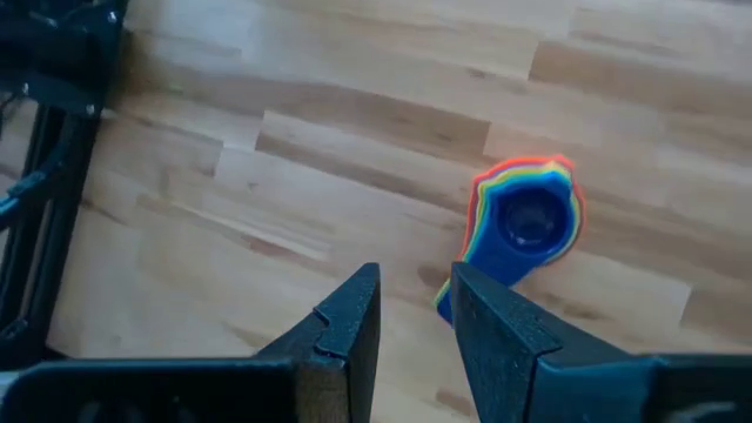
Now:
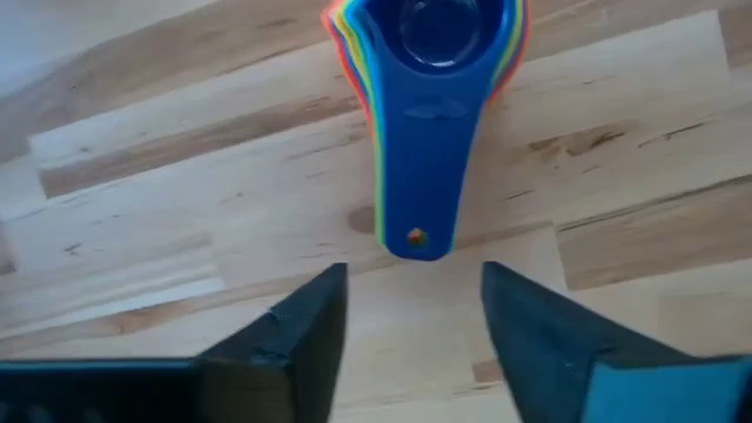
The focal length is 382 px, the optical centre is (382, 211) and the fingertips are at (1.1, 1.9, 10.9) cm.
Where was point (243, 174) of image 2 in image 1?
[374, 207]
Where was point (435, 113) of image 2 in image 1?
[501, 263]
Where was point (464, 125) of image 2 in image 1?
[516, 275]
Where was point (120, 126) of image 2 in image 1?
[320, 136]
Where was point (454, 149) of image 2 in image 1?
[501, 285]
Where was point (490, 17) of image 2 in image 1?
[552, 238]
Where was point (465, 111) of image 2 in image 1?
[518, 270]
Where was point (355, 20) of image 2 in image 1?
[489, 197]
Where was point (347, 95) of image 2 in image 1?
[459, 203]
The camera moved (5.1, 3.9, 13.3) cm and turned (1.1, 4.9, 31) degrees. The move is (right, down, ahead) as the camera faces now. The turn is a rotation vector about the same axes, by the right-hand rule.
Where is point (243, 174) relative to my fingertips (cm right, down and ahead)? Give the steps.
Same point in image 1: (374, 207)
Lens distortion: small
With the camera's turn undone = (374, 207) rotated by (-1.1, -4.9, -31) degrees = (344, 227)
Disparity in x = 344 - 243 = 101 px
Pixels from centre = 344 - 382 = -38 px
Depth = (focal length * move right - pixels from centre * move ahead) / disparity = (382 * 5.1 - (-38) * 13.3) / 101 = (1948.2 - (-505.4)) / 101 = 2453.6 / 101 = 24.3 cm
Right of the camera = (x - centre x) * depth / focal length = (243 - 382) * 24.3 / 382 = -8.8 cm
Down from the camera = (y - centre y) * depth / focal length = (174 - 211) * 24.3 / 382 = -2.4 cm
Offset = (right, down, depth) - fingertips = (-8.8, -2.4, 24.3) - (1.1, 1.9, 10.9) = (-9.9, -4.3, 13.4) cm
Between the fingers? no
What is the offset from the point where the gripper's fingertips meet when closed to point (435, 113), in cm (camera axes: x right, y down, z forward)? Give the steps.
Same point in image 1: (501, 263)
Lens distortion: small
With the camera's turn undone = (501, 263) rotated by (-1.1, -4.9, -31) degrees = (479, 210)
Disparity in y = 210 - 113 = 97 px
Pixels from centre = 210 - 211 = -1 px
Depth = (focal length * move down - pixels from centre * move ahead) / disparity = (382 * 3.9 - (-1) * 13.3) / 97 = (1489.8 - (-13.3)) / 97 = 1503.1 / 97 = 15.5 cm
Right of the camera = (x - centre x) * depth / focal length = (435 - 382) * 15.5 / 382 = 2.2 cm
Down from the camera = (y - centre y) * depth / focal length = (113 - 211) * 15.5 / 382 = -4.0 cm
Offset = (right, down, depth) - fingertips = (2.2, -4.0, 15.5) - (1.1, 1.9, 10.9) = (1.1, -5.9, 4.6) cm
Between the fingers? no
